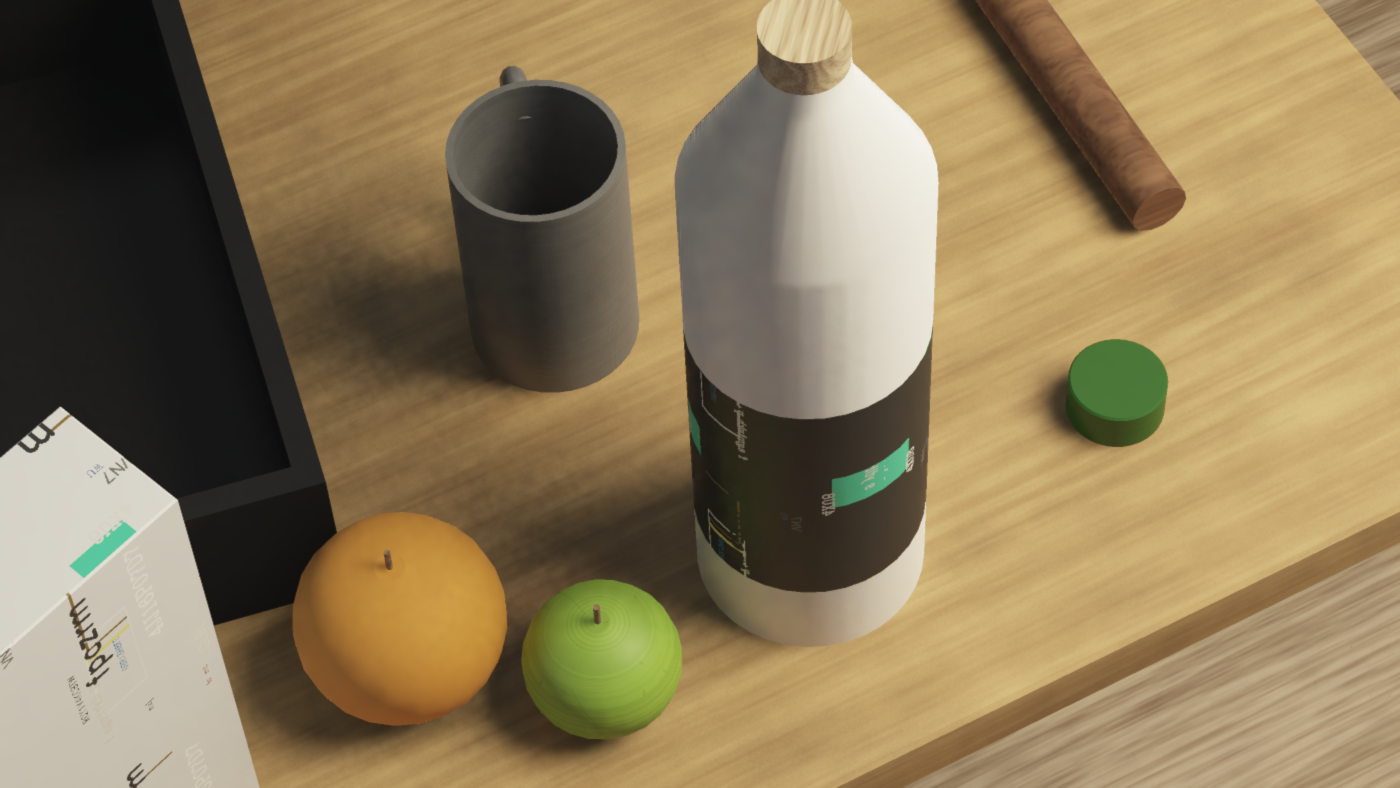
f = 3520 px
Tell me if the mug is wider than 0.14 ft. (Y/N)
Y
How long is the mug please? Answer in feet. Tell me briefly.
Maybe 0.4 ft.
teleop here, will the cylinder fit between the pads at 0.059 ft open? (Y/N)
N
